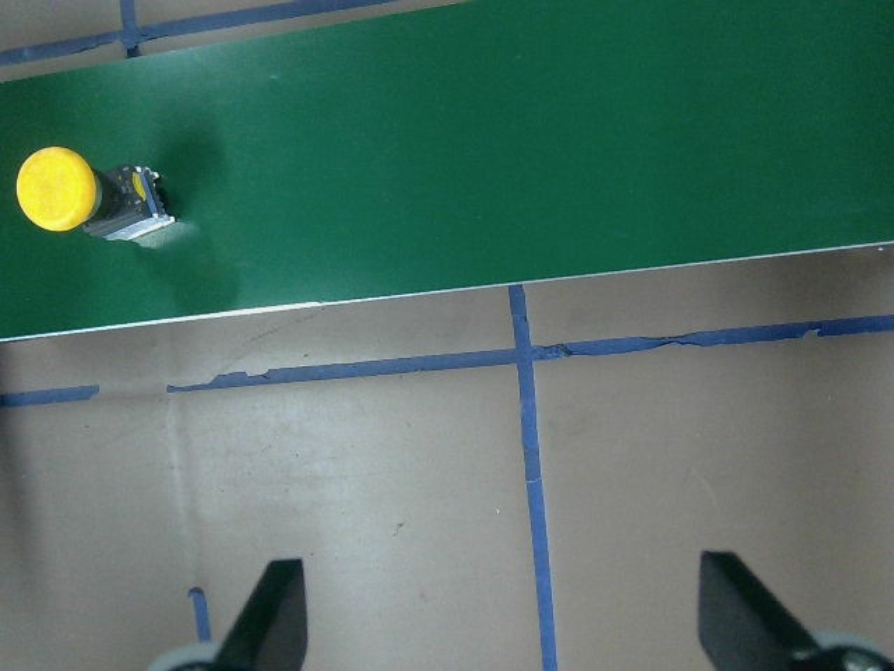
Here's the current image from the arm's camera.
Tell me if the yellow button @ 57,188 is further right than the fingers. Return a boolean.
false
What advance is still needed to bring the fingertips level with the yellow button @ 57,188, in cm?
15.2
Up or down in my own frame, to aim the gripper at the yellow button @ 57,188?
up
